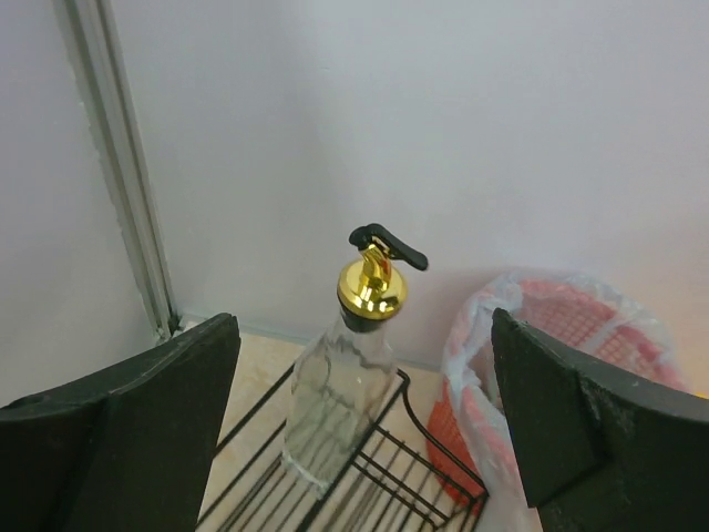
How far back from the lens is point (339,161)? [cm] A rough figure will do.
44 centimetres.
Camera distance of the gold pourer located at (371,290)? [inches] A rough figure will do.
8 inches.
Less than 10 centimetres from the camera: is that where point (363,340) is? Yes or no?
No.
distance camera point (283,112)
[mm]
406 millimetres.
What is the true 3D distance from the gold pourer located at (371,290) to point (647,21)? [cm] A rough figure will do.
31 centimetres.
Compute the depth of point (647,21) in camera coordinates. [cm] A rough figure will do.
32 centimetres.
